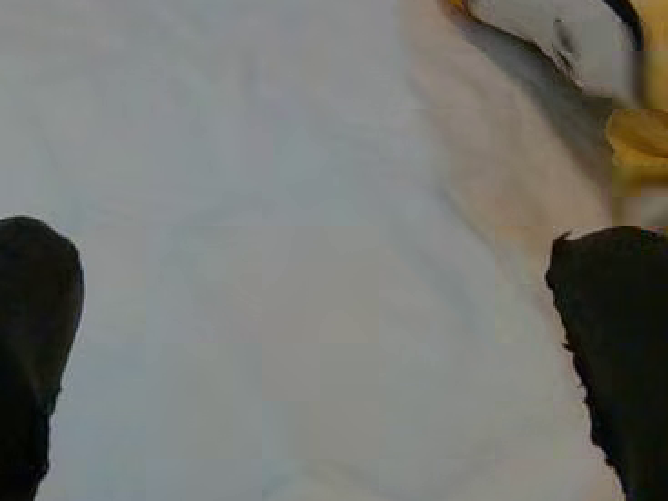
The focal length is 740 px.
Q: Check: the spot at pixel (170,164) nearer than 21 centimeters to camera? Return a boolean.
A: False
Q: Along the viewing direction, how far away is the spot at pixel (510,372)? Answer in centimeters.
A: Approximately 23.9 centimeters.
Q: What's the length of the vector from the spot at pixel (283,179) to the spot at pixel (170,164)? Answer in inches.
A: Approximately 1.8 inches.
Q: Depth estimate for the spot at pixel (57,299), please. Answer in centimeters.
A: Approximately 9.0 centimeters.
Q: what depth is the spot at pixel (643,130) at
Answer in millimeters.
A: Approximately 251 millimeters.
